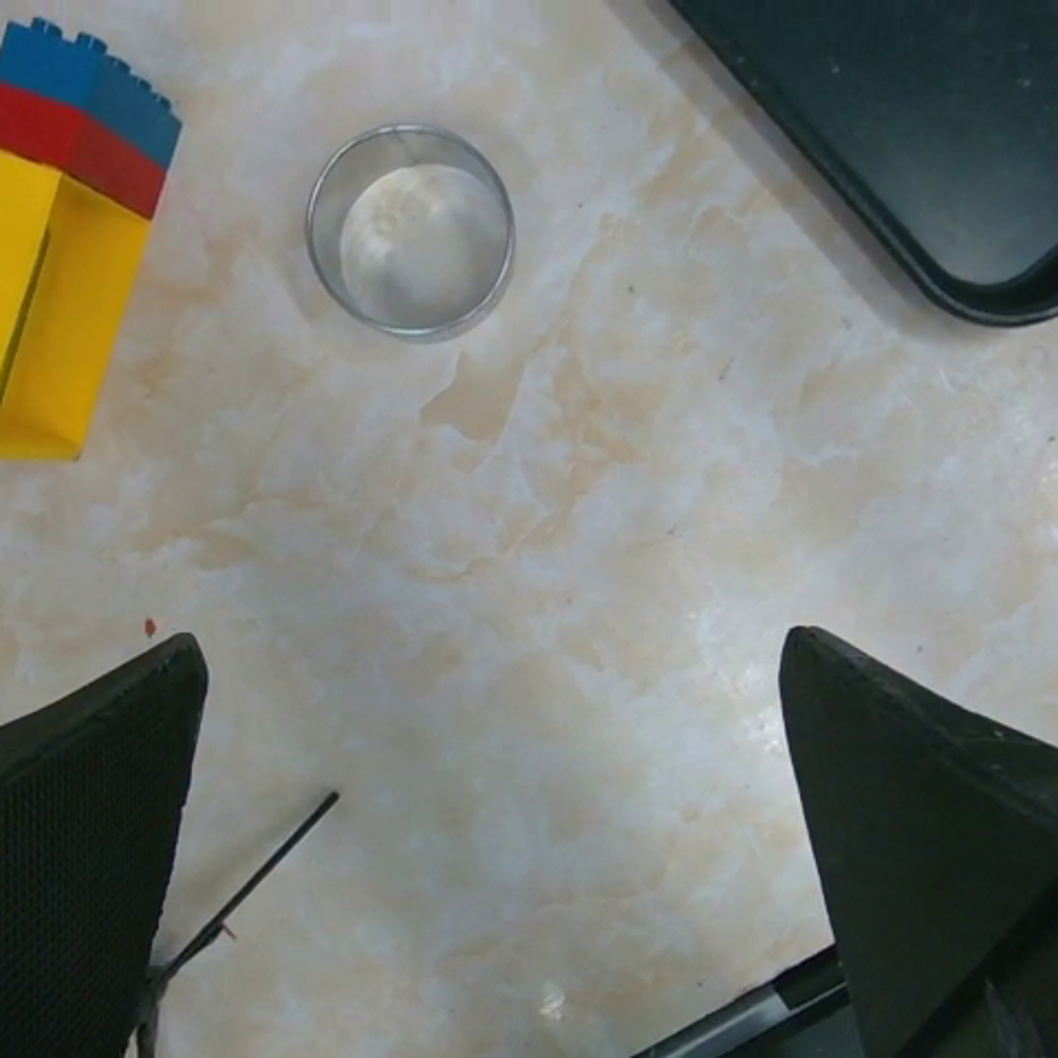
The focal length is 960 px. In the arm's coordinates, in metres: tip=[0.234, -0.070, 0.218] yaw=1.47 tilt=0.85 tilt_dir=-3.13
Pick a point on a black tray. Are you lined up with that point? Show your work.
Black tray: pixel (1023, 131)
Where the gripper would land if it went straight down: (565, 568)
Gap right in the image ≈ 0.157 m
Gap up in the image ≈ 0.155 m
Image right, in the arm's axes = (cos(yaw), sin(yaw)) = (cos(1.47), sin(1.47)) = (0.101, 0.995)
Image up, in the arm's axes = (-sin(yaw), cos(yaw)) = (-0.995, 0.101)
Move = gap right × image right + gap up × image up = 0.157 × (0.101, 0.995) + 0.155 × (-0.995, 0.101) = (-0.138, 0.172) m
New position = tip + move = (0.234, -0.070) + (-0.138, 0.172) = (0.096, 0.102) m
Distance to move = √((-0.138)² + 0.172²) = 0.221 m
Lined up (within 0.02 m)? 0.221 ≥ 0.02, so no
